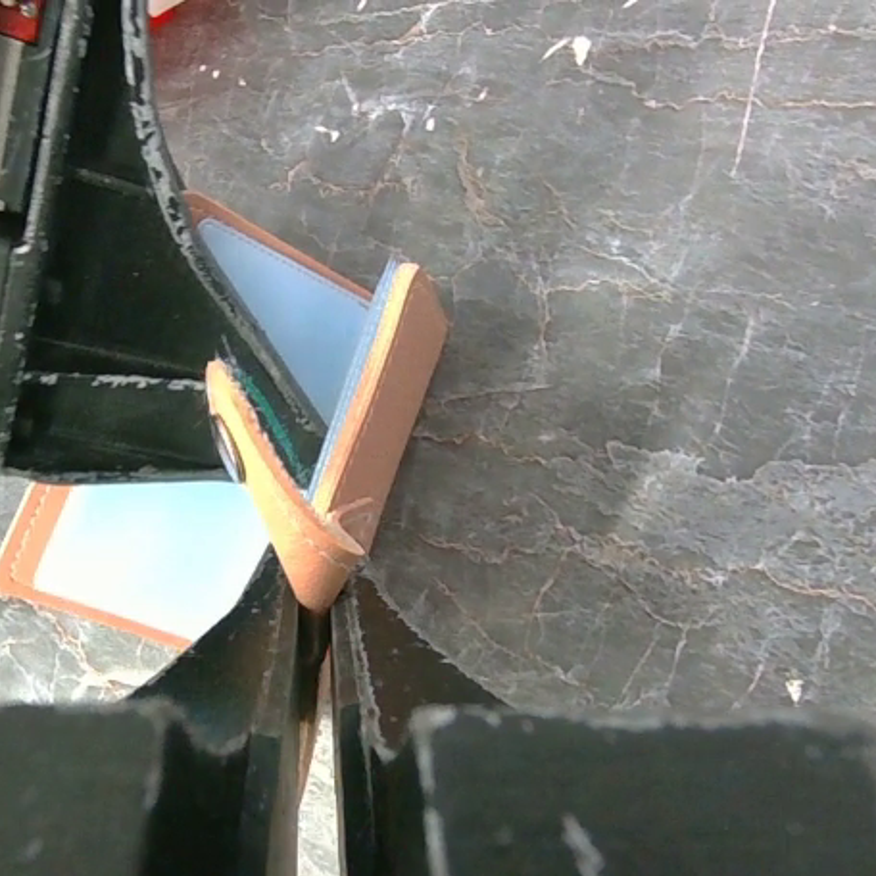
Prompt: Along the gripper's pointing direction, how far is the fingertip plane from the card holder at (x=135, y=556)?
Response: 2.2 centimetres

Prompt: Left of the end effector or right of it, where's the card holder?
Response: left

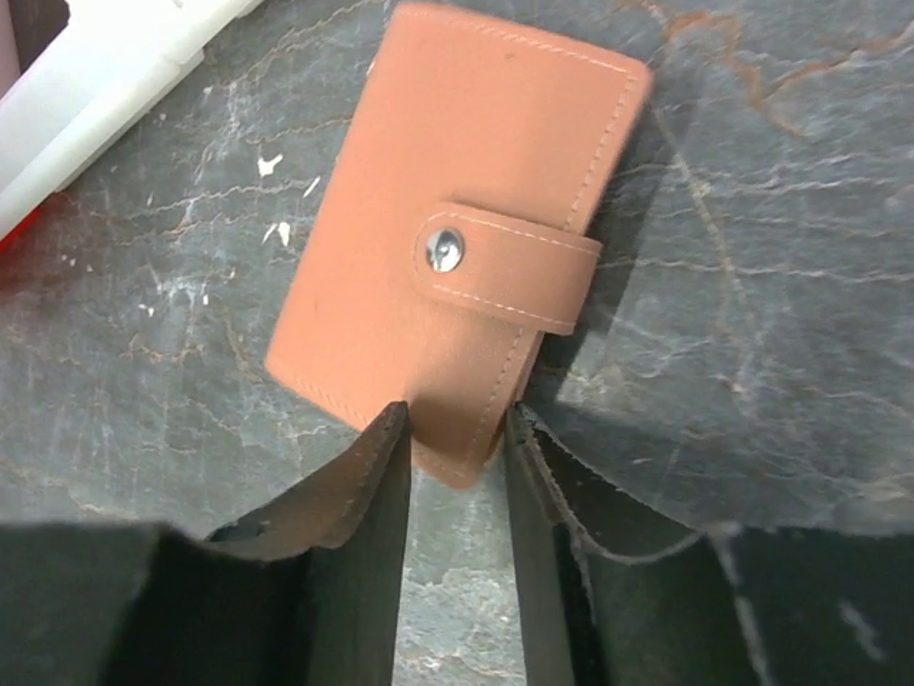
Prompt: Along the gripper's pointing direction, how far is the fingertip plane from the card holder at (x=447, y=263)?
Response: 1.8 centimetres

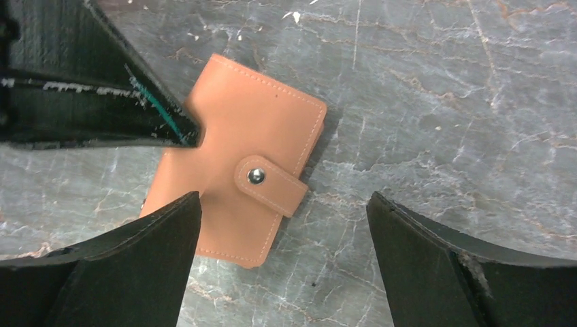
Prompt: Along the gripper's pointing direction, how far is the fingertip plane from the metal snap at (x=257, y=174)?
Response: 1.4 centimetres

